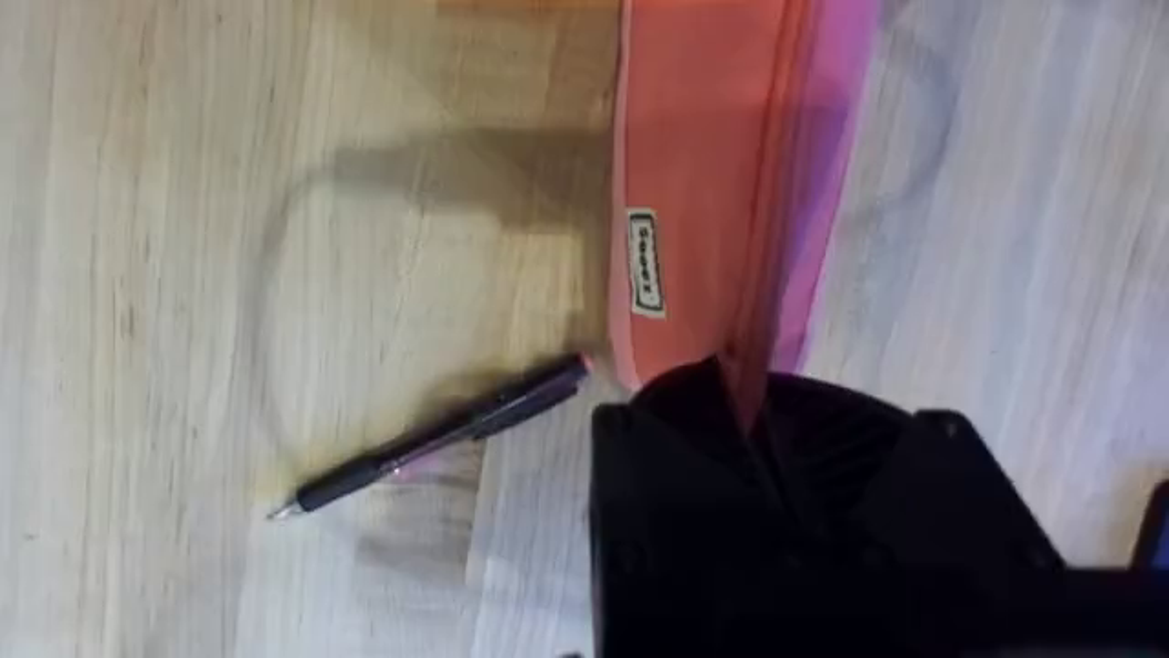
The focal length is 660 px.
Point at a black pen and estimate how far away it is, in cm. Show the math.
Pixel: (545, 384)
Endpoints: (277, 518), (589, 365)
Span in pixels = sqrt((589 - 277)^2 + (518 - 365)^2) = 347 px
Actual span ≈ 14.5 cm
Depth = focal length * actual span / span in pixels = 660 * 14.5 / 347 = 27.6 cm
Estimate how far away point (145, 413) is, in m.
0.27
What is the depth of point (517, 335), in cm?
27.0
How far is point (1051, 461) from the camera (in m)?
0.28
